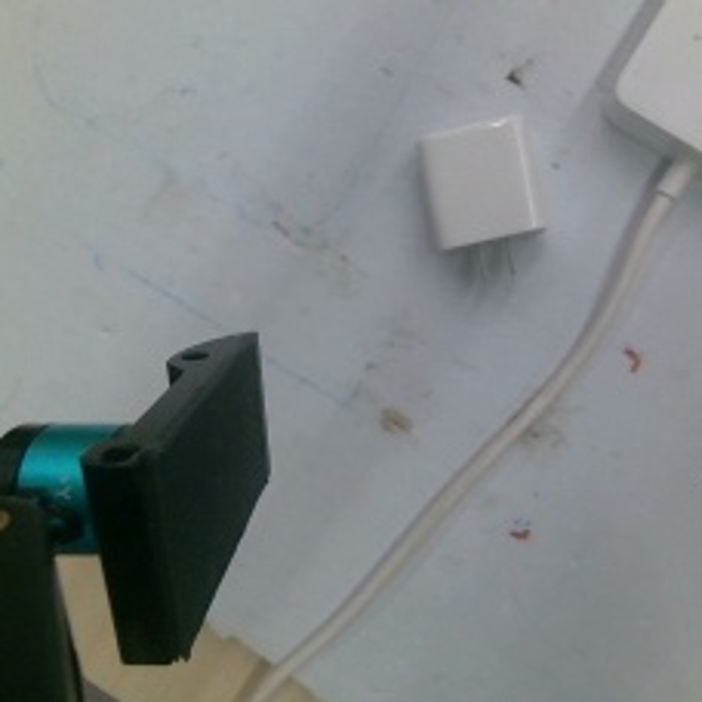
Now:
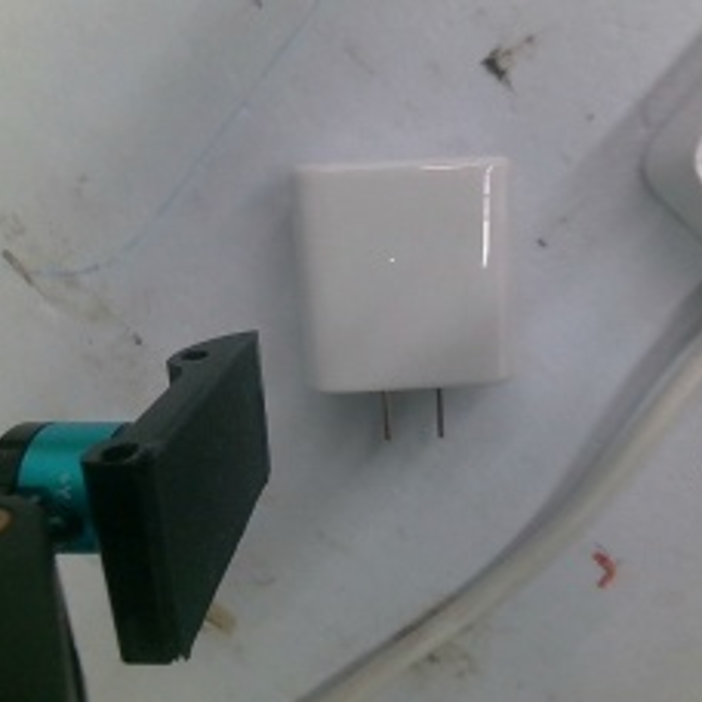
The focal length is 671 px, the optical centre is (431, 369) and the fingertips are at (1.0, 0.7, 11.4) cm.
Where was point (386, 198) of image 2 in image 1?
[464, 145]
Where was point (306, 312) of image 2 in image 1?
[431, 210]
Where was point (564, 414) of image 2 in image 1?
[587, 261]
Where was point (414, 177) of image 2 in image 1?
[476, 132]
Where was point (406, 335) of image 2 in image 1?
[482, 211]
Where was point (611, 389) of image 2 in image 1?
[612, 242]
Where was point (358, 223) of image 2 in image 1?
[452, 160]
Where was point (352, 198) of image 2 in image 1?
[447, 150]
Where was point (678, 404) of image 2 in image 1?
[648, 236]
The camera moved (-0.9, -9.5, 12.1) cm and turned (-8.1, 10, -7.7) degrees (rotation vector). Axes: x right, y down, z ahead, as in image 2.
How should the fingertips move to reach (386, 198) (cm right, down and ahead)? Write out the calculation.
Match in image 1: (464, 145)
Lens distortion: small
With the camera's turn undone = (464, 145) rotated by (8.1, -10, 7.7) degrees = (383, 32)
Disparity in y = 32 - 198 = -166 px
Pixels from centre = 32 - 369 = -337 px
Depth = (focal length · move down - pixels from centre · move ahead) / disparity = (671 · (-9.5) - (-337) · 12.1) / (-166) = (-6374.5 - (-4077.7)) / (-166) = -2296.8 / (-166) = 13.8 cm
Right of the camera = (x - centre x) · depth / focal length = (386 - 431) · 13.8 / 671 = -0.9 cm
Down from the camera = (y - centre y) · depth / focal length = (198 - 369) · 13.8 / 671 = -3.5 cm
Offset = (right, down, depth) - fingertips = (-0.9, -3.5, 13.8) - (1.0, 0.7, 11.4) = (-1.9, -4.2, 2.4) cm
Would closing now pinch that exact spot? no
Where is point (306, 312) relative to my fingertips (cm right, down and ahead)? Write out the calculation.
Match in image 1: (431, 210)
Lens distortion: small
With the camera's turn undone = (431, 210) rotated by (8.1, -10, 7.7) degrees = (340, 96)
Disparity in y = 96 - 312 = -216 px
Pixels from centre = 96 - 369 = -273 px
Depth = (focal length · move down - pixels from centre · move ahead) / disparity = (671 · (-9.5) - (-273) · 12.1) / (-216) = (-6374.5 - (-3303.3)) / (-216) = -3071.2 / (-216) = 14.2 cm
Right of the camera = (x - centre x) · depth / focal length = (306 - 431) · 14.2 / 671 = -2.6 cm
Down from the camera = (y - centre y) · depth / focal length = (312 - 369) · 14.2 / 671 = -1.2 cm
Offset = (right, down, depth) - fingertips = (-2.6, -1.2, 14.2) - (1.0, 0.7, 11.4) = (-3.6, -1.9, 2.8) cm
Would closing now pinch that exact spot? no
